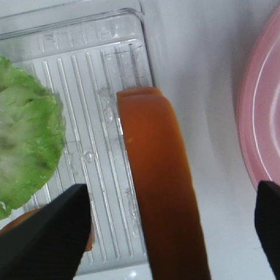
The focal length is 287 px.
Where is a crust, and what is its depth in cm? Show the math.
Location: (161, 175)
Edge pixels: (135, 191), (191, 179)
Size in the image = sqrt((191 - 135)**2 + (191 - 179)**2) = 57 px
Real size ~ 1.7 cm
Distance = focal length * real size / size in the image = 287 * 1.7 / 57 = 8.6 cm
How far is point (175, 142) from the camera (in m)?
0.09
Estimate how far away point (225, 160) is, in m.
0.22
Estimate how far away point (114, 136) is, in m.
0.22
